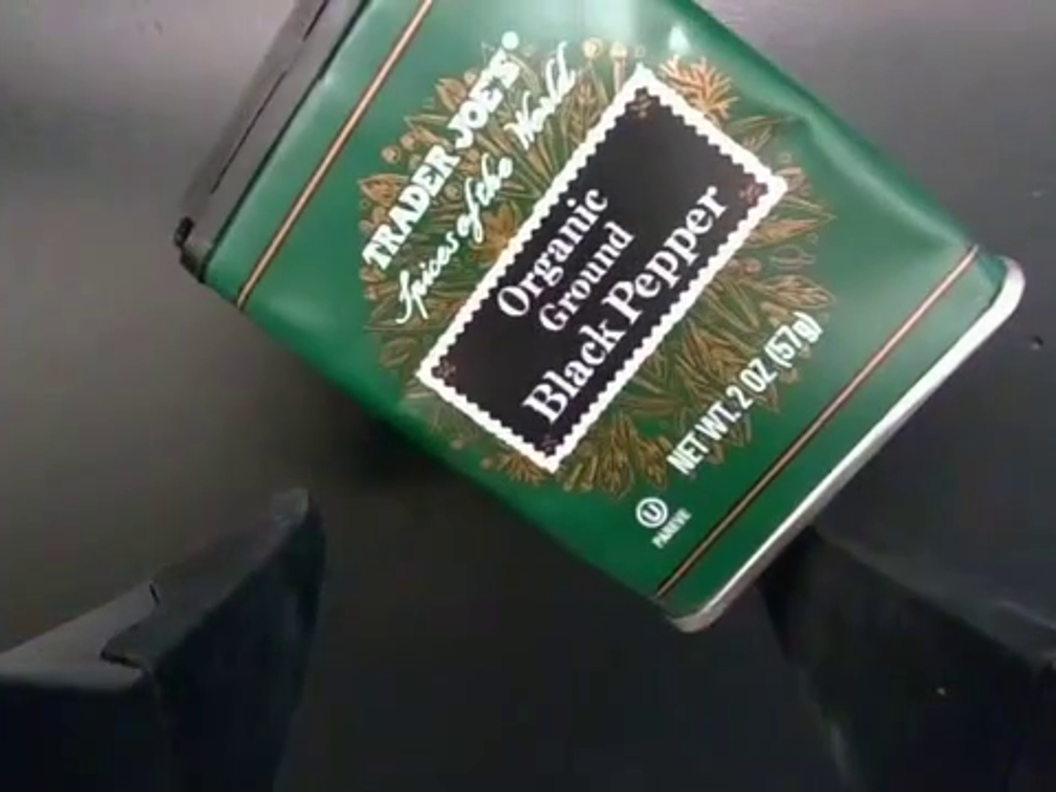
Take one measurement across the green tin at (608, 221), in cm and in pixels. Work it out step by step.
Real span: about 5.4 cm
Endpoints: (438, 454), (740, 42)
Span in pixels = sqrt((740 - 438)^2 + (454 - 42)^2) = 511 px
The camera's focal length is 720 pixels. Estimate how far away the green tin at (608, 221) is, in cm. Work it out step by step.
Depth = focal length * real span / span in pixels = 720 * 5.4 / 511 = 7.6 cm
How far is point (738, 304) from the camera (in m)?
0.077
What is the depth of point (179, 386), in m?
0.134
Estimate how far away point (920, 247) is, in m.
0.073
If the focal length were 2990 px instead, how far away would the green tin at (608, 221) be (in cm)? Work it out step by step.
Depth = focal length * real span / span in pixels = 2990 * 5.4 / 511 = 31.6 cm
